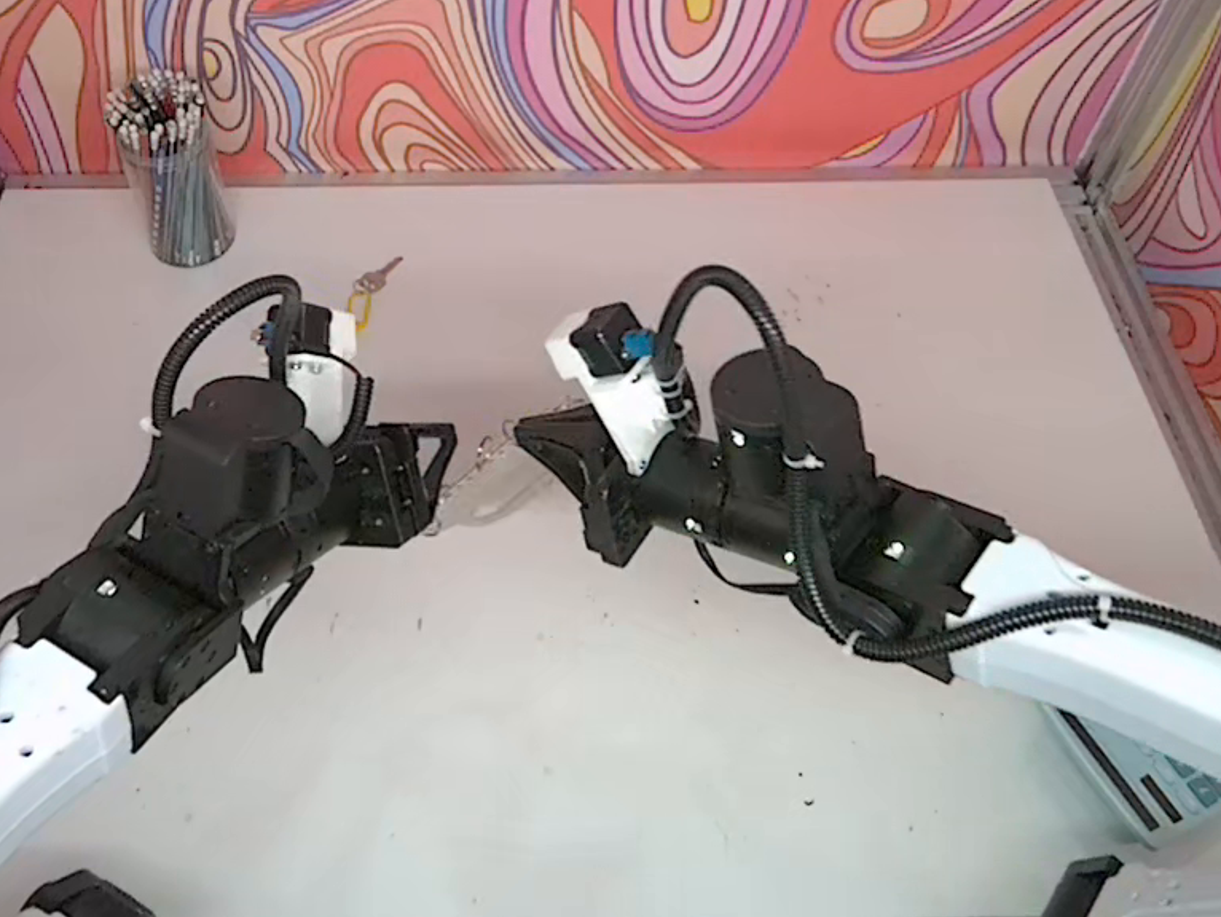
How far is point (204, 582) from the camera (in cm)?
57.5
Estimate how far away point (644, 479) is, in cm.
66.2
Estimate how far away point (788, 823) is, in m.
0.83
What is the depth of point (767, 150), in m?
1.27
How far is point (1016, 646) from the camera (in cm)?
52.5
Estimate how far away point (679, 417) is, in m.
0.65
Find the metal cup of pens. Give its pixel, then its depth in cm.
(161, 122), 103.6 cm
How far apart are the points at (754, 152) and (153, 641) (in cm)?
91.1
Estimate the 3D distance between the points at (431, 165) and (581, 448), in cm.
64.7
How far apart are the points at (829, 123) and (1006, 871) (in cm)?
72.7
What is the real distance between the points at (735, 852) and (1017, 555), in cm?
38.2
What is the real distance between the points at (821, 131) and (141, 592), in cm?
92.5
